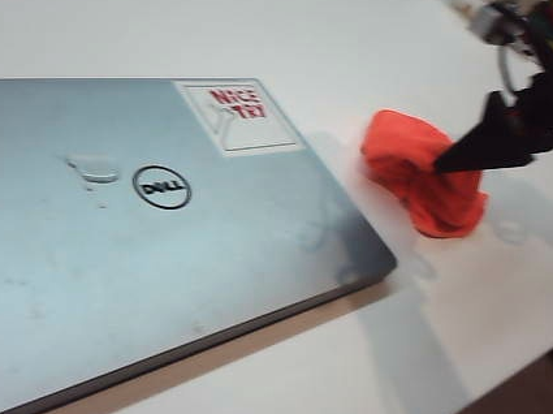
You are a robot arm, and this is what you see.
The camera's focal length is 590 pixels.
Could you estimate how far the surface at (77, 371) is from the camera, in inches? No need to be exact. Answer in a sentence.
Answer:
The depth is 12 in.
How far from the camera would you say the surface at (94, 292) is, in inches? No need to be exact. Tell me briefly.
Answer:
13 in or so.
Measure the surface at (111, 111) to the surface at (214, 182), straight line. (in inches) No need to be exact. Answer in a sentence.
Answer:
They're about 4 in apart.
